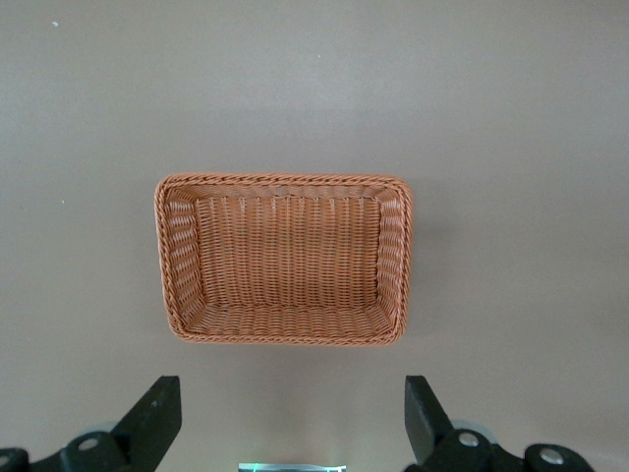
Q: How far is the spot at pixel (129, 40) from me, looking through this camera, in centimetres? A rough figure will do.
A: 51
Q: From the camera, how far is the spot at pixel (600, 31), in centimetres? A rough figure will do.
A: 50
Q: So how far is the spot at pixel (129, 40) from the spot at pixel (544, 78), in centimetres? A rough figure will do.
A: 56
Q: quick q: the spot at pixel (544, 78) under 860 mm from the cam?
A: Yes.
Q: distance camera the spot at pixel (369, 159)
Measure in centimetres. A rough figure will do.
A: 54
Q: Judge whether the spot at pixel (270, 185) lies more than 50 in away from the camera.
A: No.
